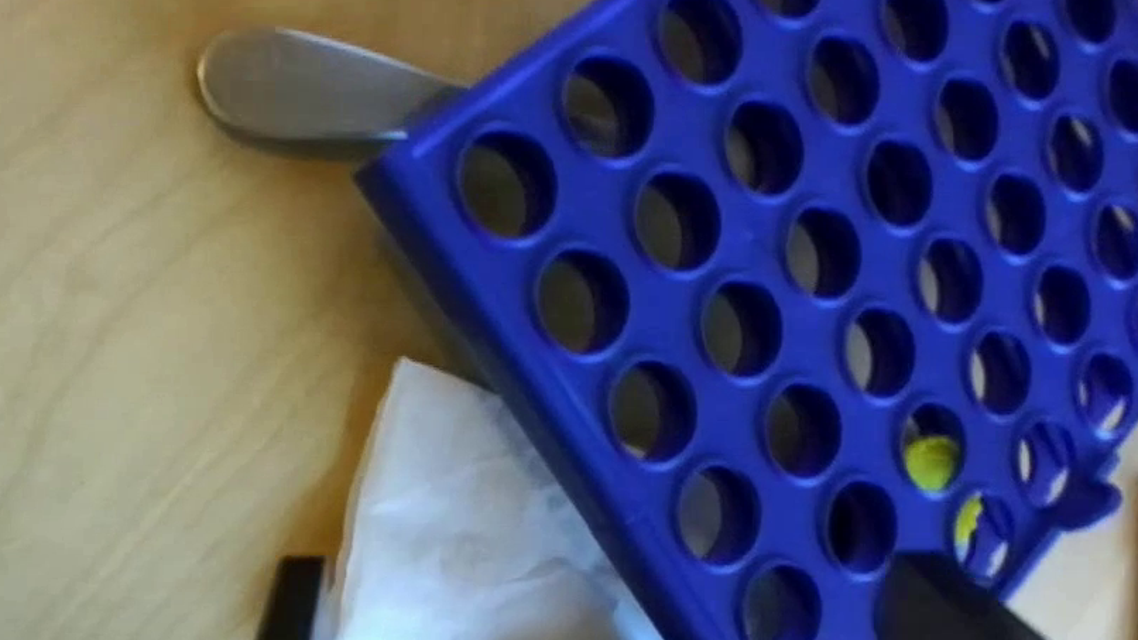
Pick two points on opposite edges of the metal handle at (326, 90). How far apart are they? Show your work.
True size ≈ 2.4 cm
Opposite edges: (315, 142), (337, 42)
Size in pixels = √((337 - 315)² + (142 - 42)²) = 102 px
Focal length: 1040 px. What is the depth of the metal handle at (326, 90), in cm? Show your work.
Distance = focal length × true size / size in pixels = 1040 × 2.4 / 102 = 24.5 cm
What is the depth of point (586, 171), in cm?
24.1
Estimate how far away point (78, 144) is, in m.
0.224
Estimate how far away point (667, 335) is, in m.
0.249
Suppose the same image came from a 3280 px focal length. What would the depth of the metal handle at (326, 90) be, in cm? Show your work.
Distance = focal length × true size / size in pixels = 3280 × 2.4 / 102 = 77.2 cm
